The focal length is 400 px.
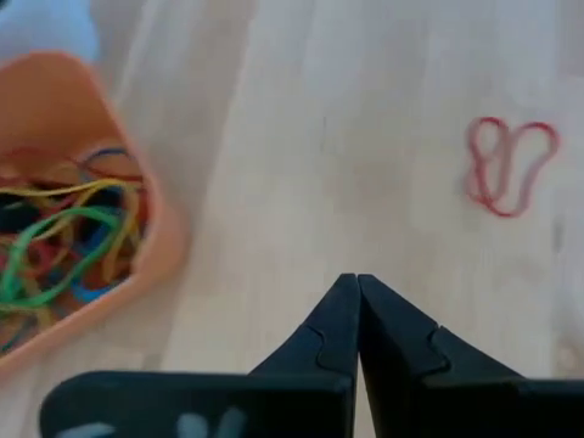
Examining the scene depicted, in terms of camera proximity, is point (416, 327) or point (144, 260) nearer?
point (416, 327)

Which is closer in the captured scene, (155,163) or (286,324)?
(286,324)

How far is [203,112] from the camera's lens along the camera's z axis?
297 millimetres

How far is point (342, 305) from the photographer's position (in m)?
0.082

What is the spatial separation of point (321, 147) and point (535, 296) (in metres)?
0.170

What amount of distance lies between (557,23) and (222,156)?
0.903 feet

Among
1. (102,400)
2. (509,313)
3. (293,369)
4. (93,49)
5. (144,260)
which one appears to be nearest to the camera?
(102,400)

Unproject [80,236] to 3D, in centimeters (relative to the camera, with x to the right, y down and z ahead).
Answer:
(-13.3, 1.1, 25.3)

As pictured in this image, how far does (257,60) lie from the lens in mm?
306

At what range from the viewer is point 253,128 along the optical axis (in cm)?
29.0

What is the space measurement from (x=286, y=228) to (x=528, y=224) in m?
0.160

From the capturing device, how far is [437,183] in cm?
26.6

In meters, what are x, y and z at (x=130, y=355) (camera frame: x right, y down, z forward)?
(-0.102, 0.087, 0.252)

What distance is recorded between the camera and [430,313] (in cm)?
24.3

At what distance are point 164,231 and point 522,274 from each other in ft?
0.716

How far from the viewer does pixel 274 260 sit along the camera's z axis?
0.857 ft

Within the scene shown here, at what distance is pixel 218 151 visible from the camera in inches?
11.31

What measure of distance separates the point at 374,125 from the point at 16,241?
9.46 inches

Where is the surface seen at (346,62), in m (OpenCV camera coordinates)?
(0.041, -0.119, 0.299)

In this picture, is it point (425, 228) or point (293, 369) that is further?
point (425, 228)

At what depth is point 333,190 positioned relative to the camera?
0.271 meters

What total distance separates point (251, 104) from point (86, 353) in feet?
0.668

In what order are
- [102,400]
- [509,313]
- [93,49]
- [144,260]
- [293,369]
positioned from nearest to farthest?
[102,400] < [293,369] < [144,260] < [509,313] < [93,49]
